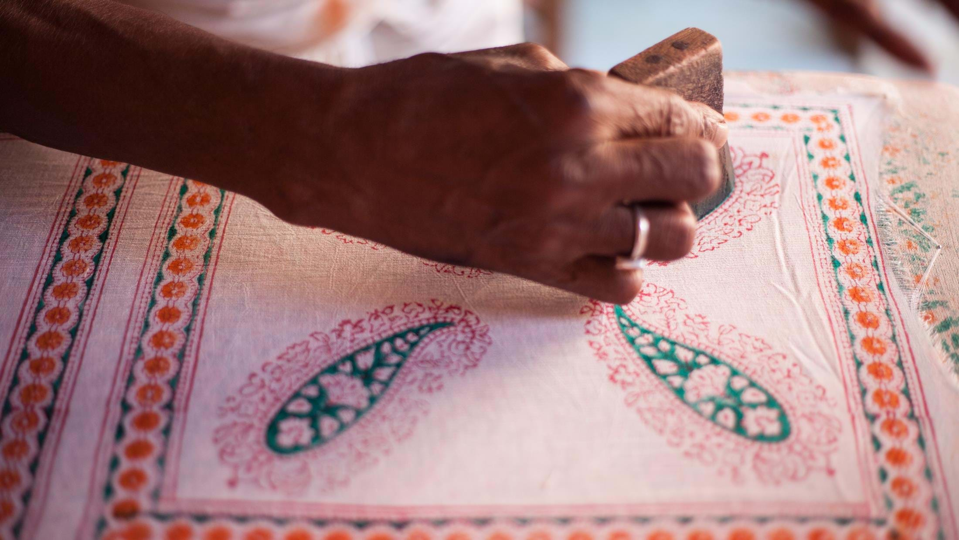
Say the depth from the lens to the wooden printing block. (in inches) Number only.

12.1

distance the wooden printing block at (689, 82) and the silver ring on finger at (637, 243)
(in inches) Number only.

2.3

